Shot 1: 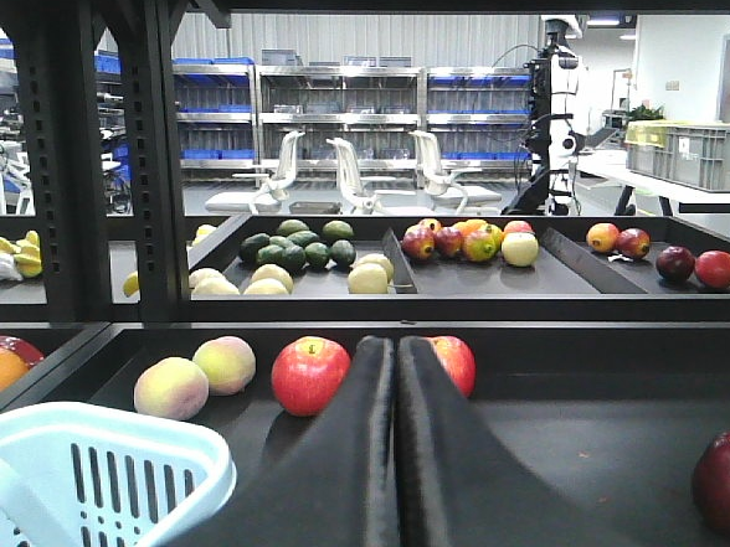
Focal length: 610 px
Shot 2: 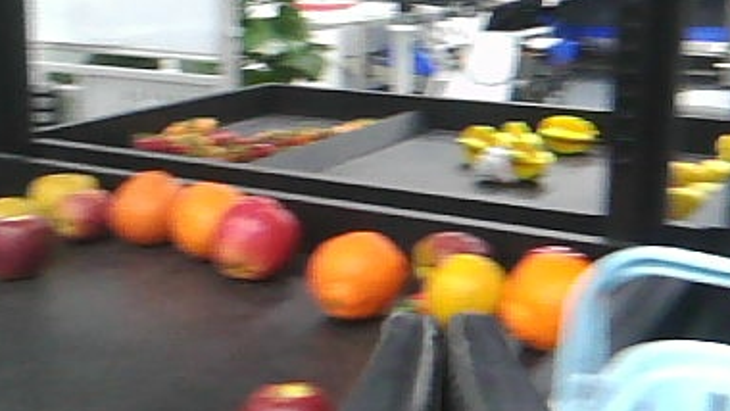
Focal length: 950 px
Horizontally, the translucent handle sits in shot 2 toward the right.
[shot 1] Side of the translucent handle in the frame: left.
